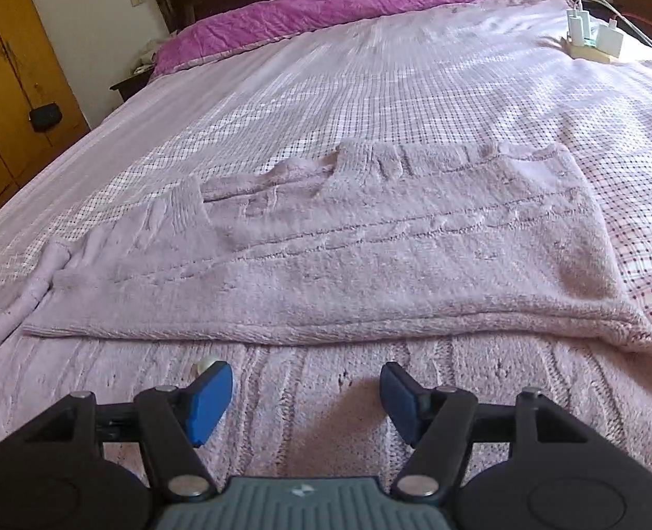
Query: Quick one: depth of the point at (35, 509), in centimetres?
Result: About 3.9 centimetres.
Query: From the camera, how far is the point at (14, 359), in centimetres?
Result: About 23.6 centimetres.
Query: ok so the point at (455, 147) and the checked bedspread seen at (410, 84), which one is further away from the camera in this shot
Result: The checked bedspread seen at (410, 84).
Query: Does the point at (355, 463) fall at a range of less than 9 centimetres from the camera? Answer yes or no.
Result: No.
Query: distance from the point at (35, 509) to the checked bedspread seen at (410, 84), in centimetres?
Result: About 55.7 centimetres.
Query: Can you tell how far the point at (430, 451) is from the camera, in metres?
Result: About 0.067 metres.
